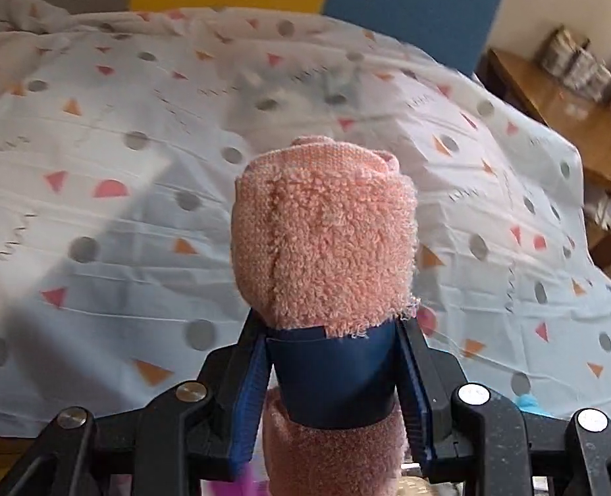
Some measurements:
Query: Where in the image can you see the pink towel roll?
Result: x=324, y=240
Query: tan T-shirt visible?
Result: No
Query: If you stretched a string from the surface at x=455, y=142 straight to the surface at x=120, y=100, how long would it be? Use centimeters. Digits only.
Result: 46.2
